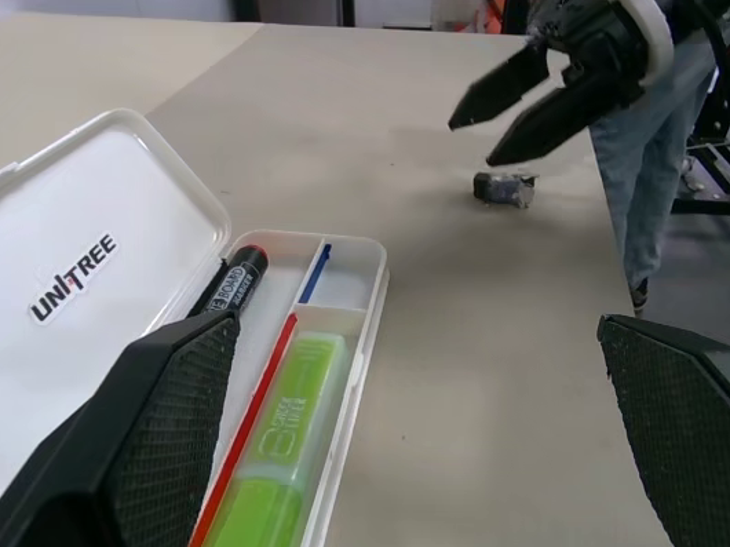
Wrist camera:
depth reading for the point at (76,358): 208 mm
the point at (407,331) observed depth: 264 mm
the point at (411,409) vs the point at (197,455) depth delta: 146 mm
